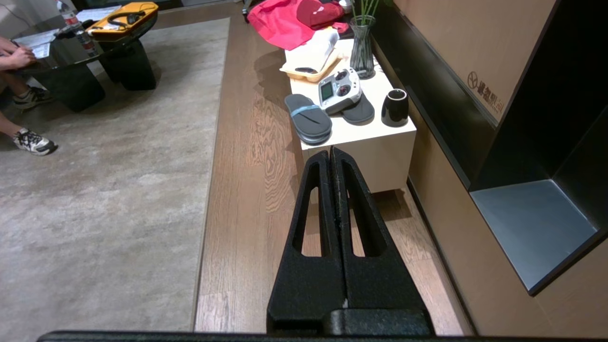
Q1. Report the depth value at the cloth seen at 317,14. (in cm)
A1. Maybe 157.7 centimeters.

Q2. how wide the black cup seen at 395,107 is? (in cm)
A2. Probably around 8.3 centimeters.

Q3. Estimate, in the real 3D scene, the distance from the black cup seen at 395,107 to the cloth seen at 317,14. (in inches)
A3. Roughly 33.7 inches.

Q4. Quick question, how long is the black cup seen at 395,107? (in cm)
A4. About 12.3 centimeters, I think.

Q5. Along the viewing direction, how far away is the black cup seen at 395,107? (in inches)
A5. Depth: 39.3 inches.

